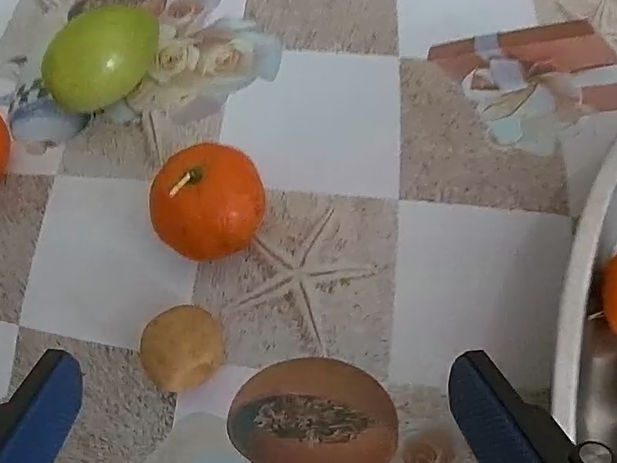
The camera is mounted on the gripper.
- Quick check: is the small tan fruit at (x=180, y=347) less than 5 centimeters wide?
- yes
- For the small tan fruit at (x=180, y=347) to reach the green fruit at (x=100, y=58), which vertical direction in the image does it need to move?
- up
